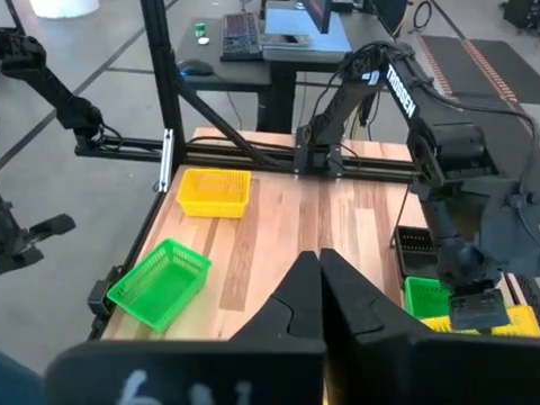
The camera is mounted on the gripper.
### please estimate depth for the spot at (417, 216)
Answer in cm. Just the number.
85.0

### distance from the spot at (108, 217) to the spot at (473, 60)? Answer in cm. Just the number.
382.7

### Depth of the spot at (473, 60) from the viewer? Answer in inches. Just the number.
147.4

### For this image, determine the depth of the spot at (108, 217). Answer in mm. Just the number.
2033

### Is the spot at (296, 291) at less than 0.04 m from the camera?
no

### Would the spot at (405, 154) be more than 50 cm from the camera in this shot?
yes

